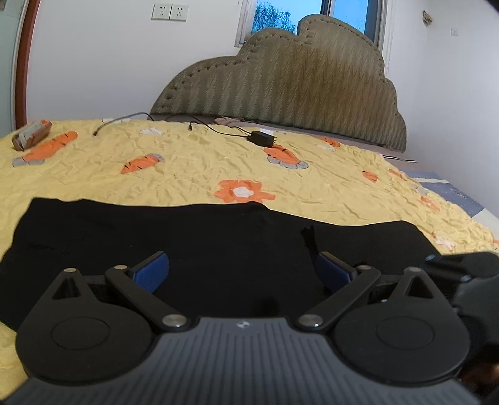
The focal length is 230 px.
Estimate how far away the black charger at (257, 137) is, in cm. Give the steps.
Actual size ~ 8.3 cm
Edges: (249, 134), (274, 143)
Apparent size = sqrt((274 - 249)**2 + (143 - 134)**2) = 27 px
Distance from the camera = focal length * actual size / apparent size = 230 * 8.3 / 27 = 70.7 cm
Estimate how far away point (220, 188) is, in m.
0.380
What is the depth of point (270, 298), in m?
0.194
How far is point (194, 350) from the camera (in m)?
0.047
